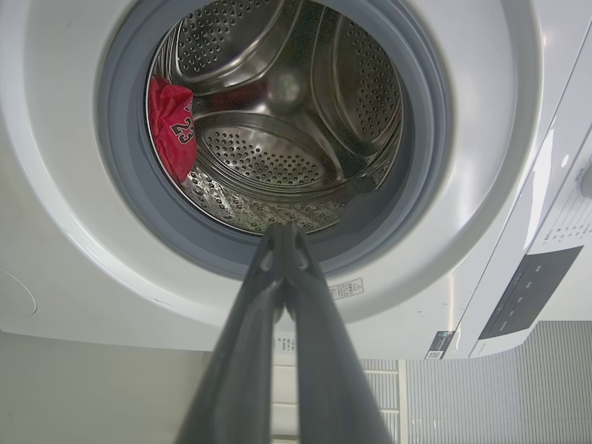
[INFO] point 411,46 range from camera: 24.8 cm
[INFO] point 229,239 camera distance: 42.1 cm
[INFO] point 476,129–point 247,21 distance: 48.4 cm
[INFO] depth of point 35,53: 25.7 cm
